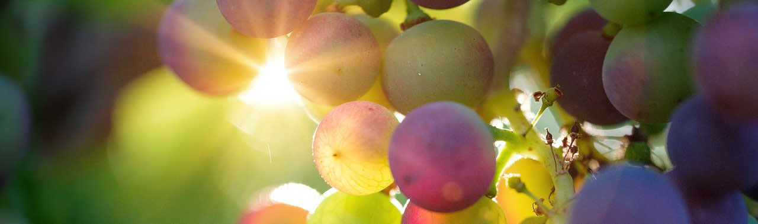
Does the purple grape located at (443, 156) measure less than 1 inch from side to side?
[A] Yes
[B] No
[A]
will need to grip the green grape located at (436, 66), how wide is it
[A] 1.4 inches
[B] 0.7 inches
[B]
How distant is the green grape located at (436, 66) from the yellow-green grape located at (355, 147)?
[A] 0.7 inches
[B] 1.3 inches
[A]
